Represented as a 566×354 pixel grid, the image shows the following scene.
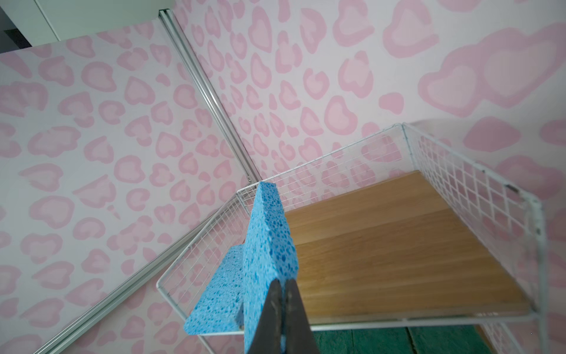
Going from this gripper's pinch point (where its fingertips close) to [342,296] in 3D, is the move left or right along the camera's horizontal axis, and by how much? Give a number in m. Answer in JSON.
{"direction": "right", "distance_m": 0.056}

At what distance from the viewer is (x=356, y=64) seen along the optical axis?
0.315m

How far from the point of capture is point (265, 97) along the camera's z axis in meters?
0.501

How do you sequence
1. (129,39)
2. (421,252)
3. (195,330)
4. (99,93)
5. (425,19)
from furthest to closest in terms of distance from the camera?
1. (129,39)
2. (99,93)
3. (425,19)
4. (195,330)
5. (421,252)

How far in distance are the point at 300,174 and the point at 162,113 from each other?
44.0 centimetres

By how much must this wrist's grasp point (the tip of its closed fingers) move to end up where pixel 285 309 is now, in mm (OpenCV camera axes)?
(3, -5, -20)

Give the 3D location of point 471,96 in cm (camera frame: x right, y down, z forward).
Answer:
(23.1, -9.3, 24.0)

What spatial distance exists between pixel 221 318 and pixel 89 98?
1.995 feet

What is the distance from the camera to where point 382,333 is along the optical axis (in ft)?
0.865

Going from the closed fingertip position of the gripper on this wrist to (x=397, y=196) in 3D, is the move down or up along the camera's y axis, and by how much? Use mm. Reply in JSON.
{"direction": "up", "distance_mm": 28}

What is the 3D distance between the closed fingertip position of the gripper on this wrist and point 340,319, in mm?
104

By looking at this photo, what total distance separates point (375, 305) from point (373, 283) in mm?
19

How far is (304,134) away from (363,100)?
0.159m

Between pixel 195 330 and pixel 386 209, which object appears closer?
pixel 195 330

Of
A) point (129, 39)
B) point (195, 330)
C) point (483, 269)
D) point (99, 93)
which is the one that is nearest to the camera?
point (483, 269)

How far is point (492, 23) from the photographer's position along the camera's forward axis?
0.204 m

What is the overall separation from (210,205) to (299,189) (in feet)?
0.980

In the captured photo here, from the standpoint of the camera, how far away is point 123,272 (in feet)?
1.730

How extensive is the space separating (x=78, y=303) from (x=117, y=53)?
601mm

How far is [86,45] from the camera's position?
1.631ft

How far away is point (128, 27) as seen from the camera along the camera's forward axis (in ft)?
1.781

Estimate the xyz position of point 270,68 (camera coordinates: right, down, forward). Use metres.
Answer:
(-0.024, -0.229, 0.442)

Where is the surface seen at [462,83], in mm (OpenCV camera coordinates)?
(220, -108, 240)

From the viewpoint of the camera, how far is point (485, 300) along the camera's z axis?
12.8 cm

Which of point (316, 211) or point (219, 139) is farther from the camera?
point (219, 139)

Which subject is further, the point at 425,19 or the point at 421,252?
the point at 425,19

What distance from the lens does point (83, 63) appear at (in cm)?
49.4
